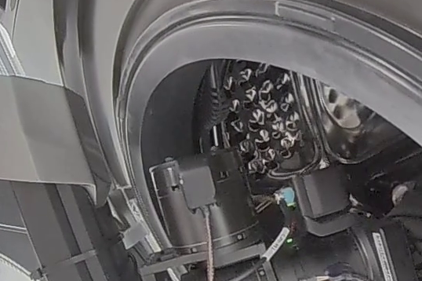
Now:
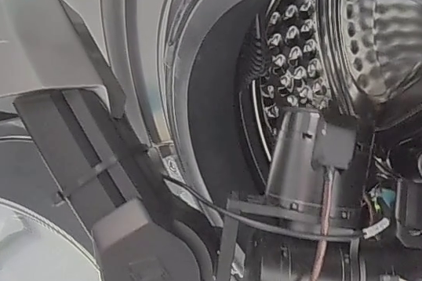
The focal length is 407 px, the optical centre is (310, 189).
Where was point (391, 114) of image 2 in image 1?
[364, 147]
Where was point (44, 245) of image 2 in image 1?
[4, 280]
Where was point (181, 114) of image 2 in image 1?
[138, 165]
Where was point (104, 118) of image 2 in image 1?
moved
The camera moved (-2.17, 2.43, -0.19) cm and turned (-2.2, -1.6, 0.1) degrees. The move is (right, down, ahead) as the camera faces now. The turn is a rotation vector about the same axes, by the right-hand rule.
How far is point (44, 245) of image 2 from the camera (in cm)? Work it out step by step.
Same point in image 1: (4, 280)
Lens distortion: too large to triangulate
Depth ≈ 32.1 cm
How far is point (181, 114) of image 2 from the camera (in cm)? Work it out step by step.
Same point in image 1: (138, 165)
Lens distortion: too large to triangulate
Depth ≈ 26.8 cm
